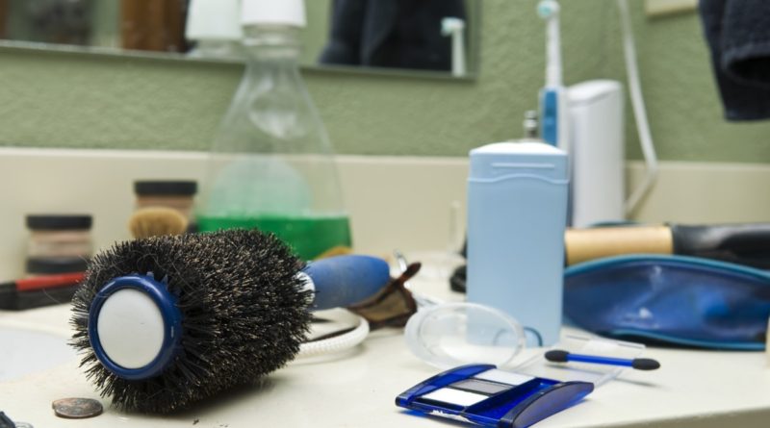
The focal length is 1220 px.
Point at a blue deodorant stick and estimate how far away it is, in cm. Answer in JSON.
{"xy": [519, 234], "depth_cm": 73.9}
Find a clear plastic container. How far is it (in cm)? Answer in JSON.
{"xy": [275, 153], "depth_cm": 101.9}
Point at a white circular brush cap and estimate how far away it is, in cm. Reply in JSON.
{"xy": [131, 328], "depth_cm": 58.0}
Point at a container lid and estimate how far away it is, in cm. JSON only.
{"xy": [519, 162], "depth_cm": 74.0}
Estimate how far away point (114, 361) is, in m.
0.587
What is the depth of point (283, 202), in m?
0.998
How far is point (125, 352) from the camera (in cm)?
58.2
